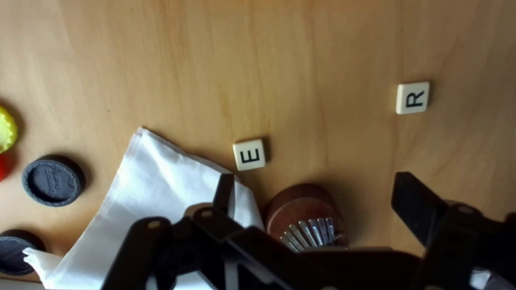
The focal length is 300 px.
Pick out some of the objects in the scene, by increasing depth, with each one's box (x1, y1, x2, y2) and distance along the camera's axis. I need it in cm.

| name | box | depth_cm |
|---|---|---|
| yellow bottle cap | [0, 106, 18, 153] | 16.4 |
| red bottle cap | [0, 154, 9, 181] | 17.3 |
| black bottle cap | [22, 155, 85, 207] | 17.7 |
| white cloth | [24, 128, 263, 290] | 18.4 |
| brown round object | [265, 184, 349, 247] | 18.6 |
| black bottle cap | [0, 230, 45, 276] | 18.9 |

